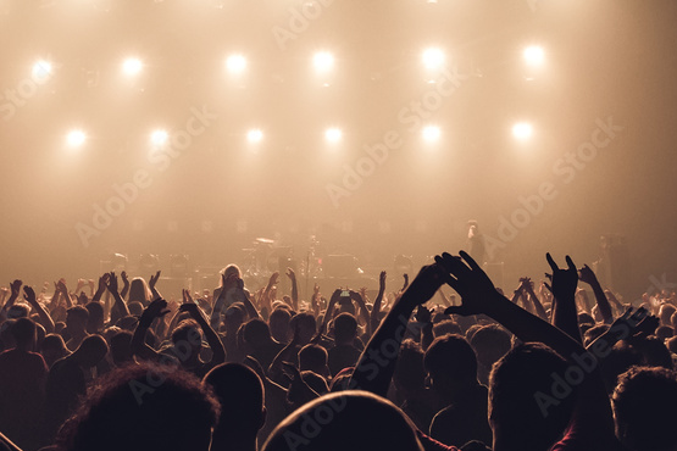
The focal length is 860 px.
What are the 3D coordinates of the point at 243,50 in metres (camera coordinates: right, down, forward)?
(-2.59, -4.76, 23.16)

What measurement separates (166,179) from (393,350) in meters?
23.4

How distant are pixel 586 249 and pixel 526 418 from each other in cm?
2011

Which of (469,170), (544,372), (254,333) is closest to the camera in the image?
(544,372)

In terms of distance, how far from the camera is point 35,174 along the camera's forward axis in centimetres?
2319

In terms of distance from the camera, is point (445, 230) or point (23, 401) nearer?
point (23, 401)

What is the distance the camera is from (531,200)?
2278 cm

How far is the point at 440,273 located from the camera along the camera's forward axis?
2577 millimetres

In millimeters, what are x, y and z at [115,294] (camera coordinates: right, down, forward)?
(-1958, 605, 7480)

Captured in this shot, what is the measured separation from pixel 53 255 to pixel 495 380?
22.3m

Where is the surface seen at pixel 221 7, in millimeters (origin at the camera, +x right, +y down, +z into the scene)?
(-3021, -5625, 21869)

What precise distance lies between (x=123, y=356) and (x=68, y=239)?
64.8 feet

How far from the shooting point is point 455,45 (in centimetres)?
2243

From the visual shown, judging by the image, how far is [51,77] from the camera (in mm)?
22718

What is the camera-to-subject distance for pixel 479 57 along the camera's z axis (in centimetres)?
2255

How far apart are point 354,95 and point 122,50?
21.9 ft

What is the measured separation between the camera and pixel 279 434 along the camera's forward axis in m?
1.48

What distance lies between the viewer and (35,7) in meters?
20.8

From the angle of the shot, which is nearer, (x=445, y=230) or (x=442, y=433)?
(x=442, y=433)

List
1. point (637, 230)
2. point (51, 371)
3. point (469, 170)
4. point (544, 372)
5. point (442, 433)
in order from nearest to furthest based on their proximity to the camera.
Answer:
point (544, 372) → point (442, 433) → point (51, 371) → point (637, 230) → point (469, 170)

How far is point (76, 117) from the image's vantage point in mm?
23818

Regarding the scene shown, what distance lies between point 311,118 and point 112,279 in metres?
18.0

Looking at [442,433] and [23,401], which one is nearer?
[442,433]
